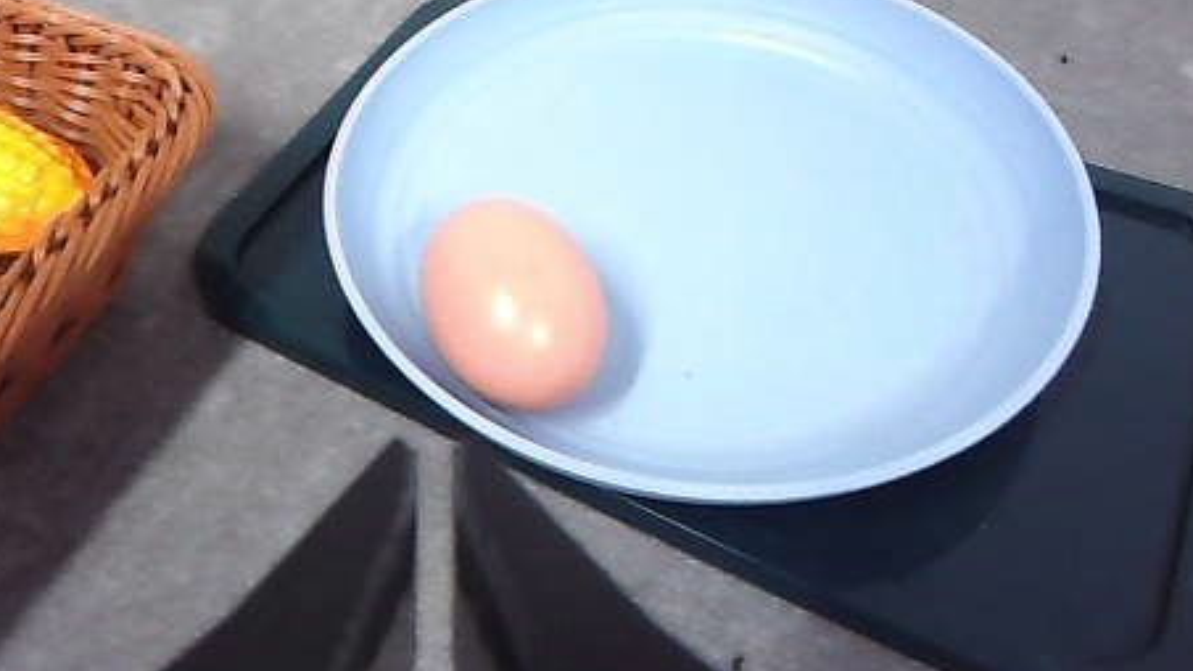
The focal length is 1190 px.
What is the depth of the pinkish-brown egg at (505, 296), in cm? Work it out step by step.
Physical size ≈ 5.3 cm
Edge pixels: (437, 227), (590, 381)
Size in pixels = √((590 - 437)² + (381 - 227)²) = 217 px
Distance from the camera = focal length × physical size / size in pixels = 1190 × 5.3 / 217 = 29.1 cm
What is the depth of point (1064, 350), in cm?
27.4
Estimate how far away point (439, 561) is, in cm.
11.1
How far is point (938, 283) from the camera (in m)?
0.32
